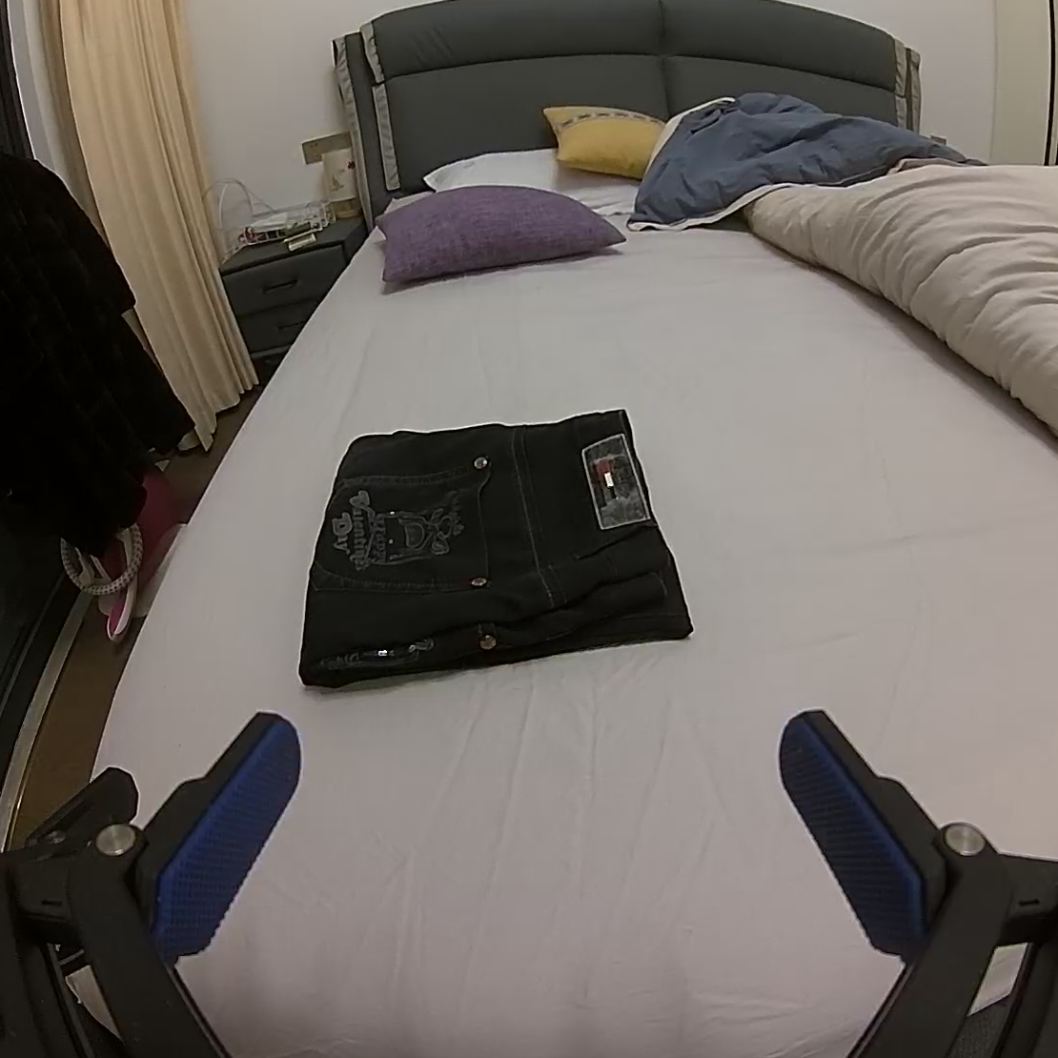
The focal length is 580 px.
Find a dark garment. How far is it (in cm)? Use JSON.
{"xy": [476, 544], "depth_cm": 47.2}
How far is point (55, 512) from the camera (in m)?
0.859
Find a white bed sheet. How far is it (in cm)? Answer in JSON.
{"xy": [549, 888], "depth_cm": 29.1}
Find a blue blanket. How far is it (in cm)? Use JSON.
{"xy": [740, 149], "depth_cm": 116.1}
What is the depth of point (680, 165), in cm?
121.2
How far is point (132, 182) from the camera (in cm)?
114.7
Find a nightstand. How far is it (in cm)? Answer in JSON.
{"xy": [274, 287], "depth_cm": 169.2}
